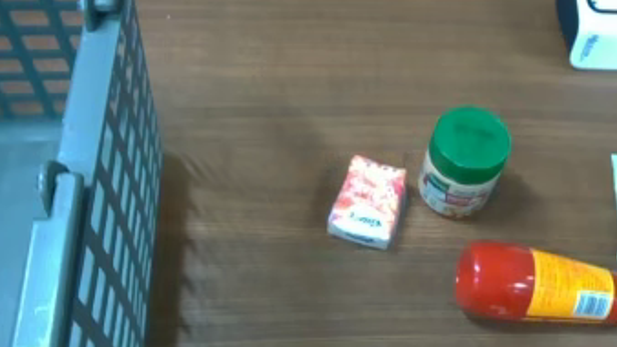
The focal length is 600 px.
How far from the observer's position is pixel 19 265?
503mm

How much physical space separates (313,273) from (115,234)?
8.64 inches

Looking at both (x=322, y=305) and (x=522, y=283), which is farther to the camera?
(x=322, y=305)

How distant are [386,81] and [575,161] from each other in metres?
0.213

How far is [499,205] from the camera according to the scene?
541mm

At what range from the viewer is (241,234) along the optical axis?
20.80 inches

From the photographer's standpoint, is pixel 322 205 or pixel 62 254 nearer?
pixel 62 254

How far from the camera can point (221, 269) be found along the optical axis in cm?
51.1

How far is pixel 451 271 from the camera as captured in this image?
1.655 ft

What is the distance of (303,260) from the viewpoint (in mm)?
514

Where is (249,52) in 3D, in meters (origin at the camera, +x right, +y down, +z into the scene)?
(-0.061, -0.130, 0.650)

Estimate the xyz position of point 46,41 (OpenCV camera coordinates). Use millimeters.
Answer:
(-208, -106, 507)

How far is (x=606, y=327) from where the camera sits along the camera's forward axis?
0.472 meters

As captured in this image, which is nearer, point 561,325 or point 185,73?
point 561,325

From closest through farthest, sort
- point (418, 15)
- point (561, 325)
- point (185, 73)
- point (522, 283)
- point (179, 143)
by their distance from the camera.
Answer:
point (522, 283)
point (561, 325)
point (179, 143)
point (185, 73)
point (418, 15)

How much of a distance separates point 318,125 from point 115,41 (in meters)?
0.335

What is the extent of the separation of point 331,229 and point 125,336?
203mm

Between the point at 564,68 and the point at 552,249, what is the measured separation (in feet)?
0.771

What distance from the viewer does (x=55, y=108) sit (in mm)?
557

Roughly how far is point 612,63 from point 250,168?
0.415 m

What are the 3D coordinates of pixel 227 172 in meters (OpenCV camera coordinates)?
(-0.073, -0.001, 0.565)

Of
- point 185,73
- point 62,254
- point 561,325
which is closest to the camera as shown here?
point 62,254

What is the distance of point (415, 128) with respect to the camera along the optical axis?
592 mm
